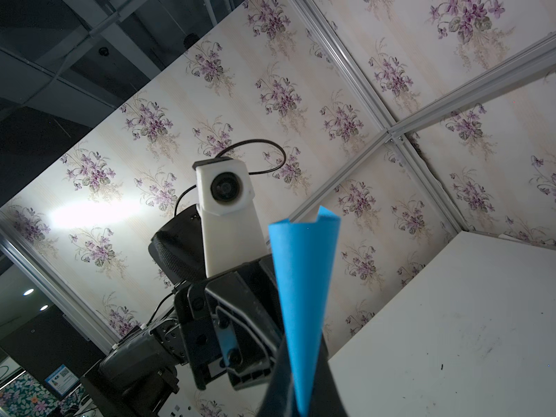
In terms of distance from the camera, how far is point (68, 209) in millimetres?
709

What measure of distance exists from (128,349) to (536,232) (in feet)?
2.776

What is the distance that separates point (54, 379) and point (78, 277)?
0.294m

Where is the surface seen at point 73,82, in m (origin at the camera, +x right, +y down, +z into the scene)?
(-1.930, -1.119, 2.385)

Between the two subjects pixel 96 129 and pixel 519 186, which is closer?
pixel 519 186

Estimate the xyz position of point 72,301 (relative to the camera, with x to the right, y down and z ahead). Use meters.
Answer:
(-0.576, 0.245, 0.712)

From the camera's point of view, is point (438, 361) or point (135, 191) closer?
point (438, 361)

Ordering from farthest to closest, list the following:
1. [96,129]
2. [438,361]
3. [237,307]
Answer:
[96,129] > [438,361] > [237,307]

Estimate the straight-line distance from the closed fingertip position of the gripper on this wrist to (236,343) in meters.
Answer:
0.091

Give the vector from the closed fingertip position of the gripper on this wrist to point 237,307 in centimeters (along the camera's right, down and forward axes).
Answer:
(-3.4, 0.9, 5.9)

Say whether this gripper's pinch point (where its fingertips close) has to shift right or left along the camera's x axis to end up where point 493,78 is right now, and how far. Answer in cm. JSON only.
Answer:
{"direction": "right", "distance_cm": 34.7}

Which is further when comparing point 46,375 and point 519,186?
point 46,375

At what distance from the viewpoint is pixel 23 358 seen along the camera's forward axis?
72.0 centimetres

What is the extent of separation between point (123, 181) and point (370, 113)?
2.505 feet

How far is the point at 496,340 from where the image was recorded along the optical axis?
16.54 inches

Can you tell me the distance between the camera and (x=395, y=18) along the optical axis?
1.615ft

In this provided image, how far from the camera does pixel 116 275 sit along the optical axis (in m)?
0.732

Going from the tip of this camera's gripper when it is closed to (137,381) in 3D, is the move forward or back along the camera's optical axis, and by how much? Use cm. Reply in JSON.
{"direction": "forward", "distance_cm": 26.6}

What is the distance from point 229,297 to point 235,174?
0.275 feet

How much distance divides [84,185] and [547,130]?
107.6cm

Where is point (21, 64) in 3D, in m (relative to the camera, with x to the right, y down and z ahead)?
(-1.890, -0.999, 1.893)

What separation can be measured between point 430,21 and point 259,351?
602 mm

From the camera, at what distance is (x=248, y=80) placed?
0.706 metres

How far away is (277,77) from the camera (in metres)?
0.709

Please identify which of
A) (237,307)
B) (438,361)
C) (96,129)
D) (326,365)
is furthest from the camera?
(96,129)

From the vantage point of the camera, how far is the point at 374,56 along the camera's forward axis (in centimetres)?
60.7

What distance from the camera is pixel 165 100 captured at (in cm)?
69.5
